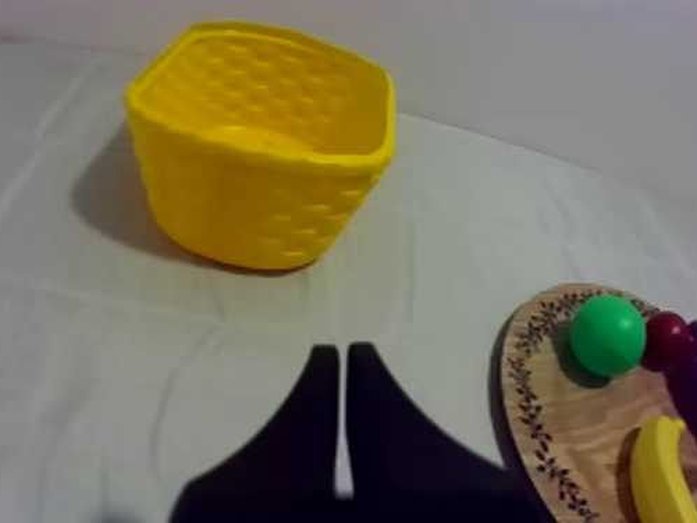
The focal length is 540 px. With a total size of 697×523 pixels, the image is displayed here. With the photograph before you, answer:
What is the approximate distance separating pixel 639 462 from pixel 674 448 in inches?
1.21

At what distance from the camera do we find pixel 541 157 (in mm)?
730

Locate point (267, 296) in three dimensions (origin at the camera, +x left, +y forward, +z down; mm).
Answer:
(58, 386, 26)

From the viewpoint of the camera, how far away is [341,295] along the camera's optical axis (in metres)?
0.41

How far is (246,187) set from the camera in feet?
1.09

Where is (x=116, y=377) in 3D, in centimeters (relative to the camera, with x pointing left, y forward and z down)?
(14.0, 29.7, 7.0)

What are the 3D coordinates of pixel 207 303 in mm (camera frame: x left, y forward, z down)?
(97, 365, 29)

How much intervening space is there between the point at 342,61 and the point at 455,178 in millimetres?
195

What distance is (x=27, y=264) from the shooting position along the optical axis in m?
0.34

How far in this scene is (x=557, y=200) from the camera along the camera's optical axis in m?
0.64

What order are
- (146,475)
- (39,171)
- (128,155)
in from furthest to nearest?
(128,155) → (39,171) → (146,475)

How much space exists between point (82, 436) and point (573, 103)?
2.330ft

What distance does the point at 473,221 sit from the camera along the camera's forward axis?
54.5cm

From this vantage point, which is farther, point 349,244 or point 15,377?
point 349,244

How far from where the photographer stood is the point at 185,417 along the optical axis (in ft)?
0.96

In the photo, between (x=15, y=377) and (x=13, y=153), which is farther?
(x=13, y=153)

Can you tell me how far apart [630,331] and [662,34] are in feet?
1.63

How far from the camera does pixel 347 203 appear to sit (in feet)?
1.20

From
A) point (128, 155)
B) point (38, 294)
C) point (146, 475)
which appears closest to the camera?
point (146, 475)

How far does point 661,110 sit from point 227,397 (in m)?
0.74

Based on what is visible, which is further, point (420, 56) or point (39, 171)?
point (420, 56)

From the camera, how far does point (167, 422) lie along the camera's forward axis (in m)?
0.29

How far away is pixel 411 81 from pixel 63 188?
0.45m
